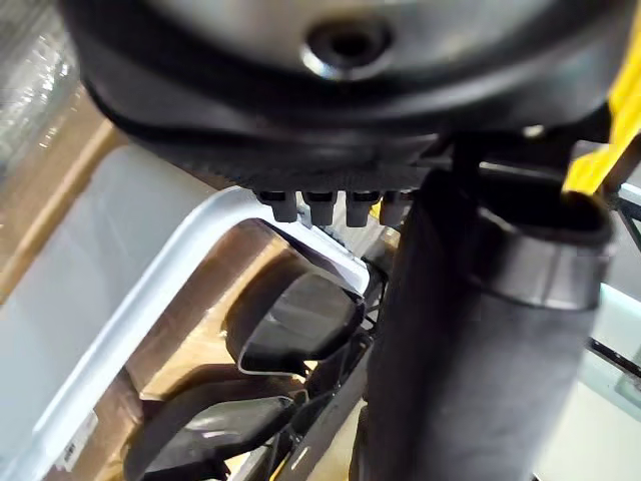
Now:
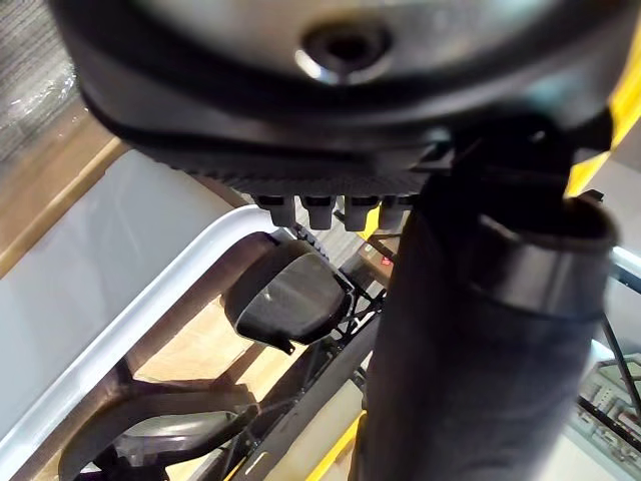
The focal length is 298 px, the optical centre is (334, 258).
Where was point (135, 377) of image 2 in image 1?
[143, 397]
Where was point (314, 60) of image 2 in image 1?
moved
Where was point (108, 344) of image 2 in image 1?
[102, 363]
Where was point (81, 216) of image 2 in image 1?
[72, 225]
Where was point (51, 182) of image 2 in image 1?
[41, 192]
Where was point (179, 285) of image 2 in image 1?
[170, 289]
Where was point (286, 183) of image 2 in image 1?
on the gripper
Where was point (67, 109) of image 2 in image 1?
[48, 112]
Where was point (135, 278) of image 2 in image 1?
[124, 286]
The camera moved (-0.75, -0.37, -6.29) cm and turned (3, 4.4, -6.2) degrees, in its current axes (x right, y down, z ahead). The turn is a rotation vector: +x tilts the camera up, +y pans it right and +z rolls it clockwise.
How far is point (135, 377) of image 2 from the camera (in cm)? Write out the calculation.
In image 1: (143, 397)
Lens distortion: small
Without the rotation = (143, 397) rotated by (-3, -4.4, 6.2) degrees = (87, 400)
Disparity in x = 87 - 135 = -48 px
Pixels from centre = 87 - 334 = -247 px
Depth = (focal length * move right - pixels from centre * move ahead) / disparity = (298 * (-0.75) - (-247) * (-6.29)) / (-48) = (-223.5 - 1553.63) / (-48) = -1777.13 / (-48) = 37.0 cm
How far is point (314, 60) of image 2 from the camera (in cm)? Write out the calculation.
In image 1: it moved, so can't triangulate
Depth: about 4.2 cm
